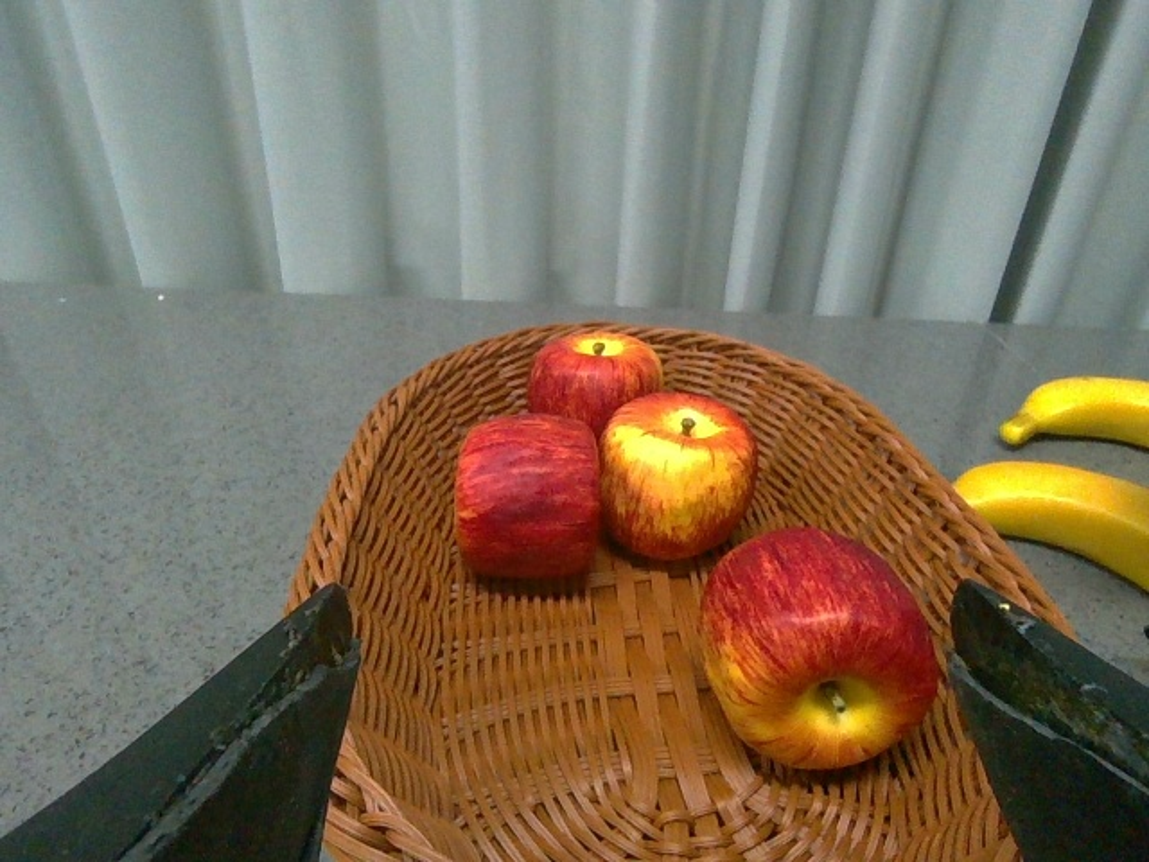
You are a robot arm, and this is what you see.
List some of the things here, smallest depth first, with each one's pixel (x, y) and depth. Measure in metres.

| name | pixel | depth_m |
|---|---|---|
| red apple | [815, 650] | 0.196 |
| wicker basket | [489, 721] | 0.245 |
| red apple | [526, 487] | 0.270 |
| red apple | [679, 469] | 0.287 |
| yellow banana | [1101, 518] | 0.341 |
| red apple | [586, 378] | 0.344 |
| yellow banana | [1110, 408] | 0.447 |
| white curtain | [979, 160] | 0.585 |

